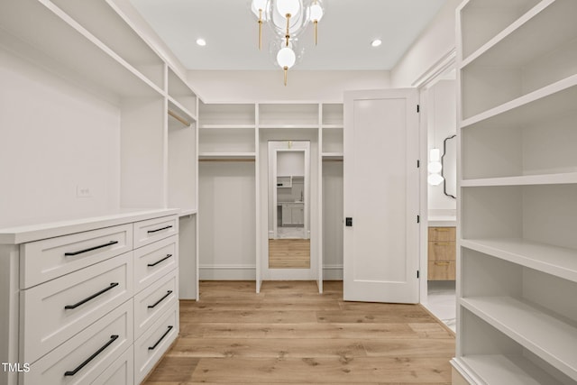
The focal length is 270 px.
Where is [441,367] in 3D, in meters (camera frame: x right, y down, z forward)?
(1.04, 1.18, 1.85)

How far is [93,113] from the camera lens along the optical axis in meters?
1.93

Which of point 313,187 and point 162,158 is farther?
point 313,187

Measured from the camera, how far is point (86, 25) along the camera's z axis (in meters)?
1.72

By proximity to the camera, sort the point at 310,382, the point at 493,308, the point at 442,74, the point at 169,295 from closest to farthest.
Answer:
the point at 493,308, the point at 310,382, the point at 169,295, the point at 442,74

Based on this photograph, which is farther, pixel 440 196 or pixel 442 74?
pixel 440 196

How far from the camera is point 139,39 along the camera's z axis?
6.18 ft

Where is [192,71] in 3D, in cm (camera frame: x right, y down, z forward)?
(-129, -163, 367)

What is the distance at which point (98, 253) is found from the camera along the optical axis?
1309 mm

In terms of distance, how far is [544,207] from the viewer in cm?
146

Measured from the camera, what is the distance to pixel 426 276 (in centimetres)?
292

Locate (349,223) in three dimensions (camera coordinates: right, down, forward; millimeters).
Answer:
(657, 331, 2947)

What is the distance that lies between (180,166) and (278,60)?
1638mm

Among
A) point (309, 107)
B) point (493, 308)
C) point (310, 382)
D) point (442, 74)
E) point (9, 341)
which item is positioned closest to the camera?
point (9, 341)

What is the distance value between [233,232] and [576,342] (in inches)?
126

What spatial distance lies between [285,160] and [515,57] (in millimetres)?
2464

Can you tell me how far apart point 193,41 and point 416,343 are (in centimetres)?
359

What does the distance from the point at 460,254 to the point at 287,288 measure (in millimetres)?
2195

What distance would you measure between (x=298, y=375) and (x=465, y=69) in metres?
2.12

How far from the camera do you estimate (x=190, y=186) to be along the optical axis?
298 centimetres

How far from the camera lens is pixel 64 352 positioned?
110 cm

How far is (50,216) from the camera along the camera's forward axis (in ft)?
5.04

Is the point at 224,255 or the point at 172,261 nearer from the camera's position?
the point at 172,261
